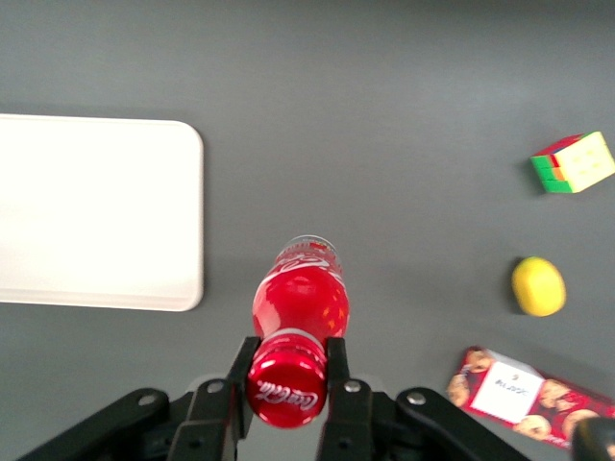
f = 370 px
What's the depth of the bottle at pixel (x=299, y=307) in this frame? 0.177 m
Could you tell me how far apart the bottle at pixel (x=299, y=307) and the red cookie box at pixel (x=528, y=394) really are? 0.492 m
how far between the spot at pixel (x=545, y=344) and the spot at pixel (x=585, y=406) 0.092 m
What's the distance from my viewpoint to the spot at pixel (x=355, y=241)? 0.527 m
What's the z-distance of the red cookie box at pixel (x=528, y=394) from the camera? 0.510 m
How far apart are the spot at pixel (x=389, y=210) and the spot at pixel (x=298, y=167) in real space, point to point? 0.141 m
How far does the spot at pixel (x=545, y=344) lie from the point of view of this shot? 0.543 m
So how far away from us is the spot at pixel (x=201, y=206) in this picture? 0.522 m
